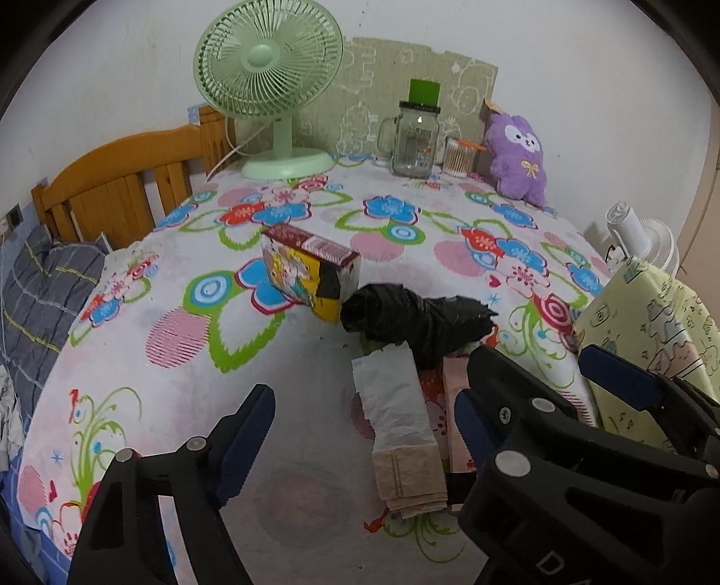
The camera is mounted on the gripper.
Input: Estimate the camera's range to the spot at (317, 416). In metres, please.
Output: 0.146 m
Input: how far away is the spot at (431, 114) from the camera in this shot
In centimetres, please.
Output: 36.0 cm
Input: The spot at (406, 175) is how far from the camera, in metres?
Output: 0.440 m
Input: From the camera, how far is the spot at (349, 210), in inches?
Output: 12.7 in
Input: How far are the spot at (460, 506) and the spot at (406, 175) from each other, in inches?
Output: 18.7 in
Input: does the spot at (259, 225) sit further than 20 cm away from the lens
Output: yes
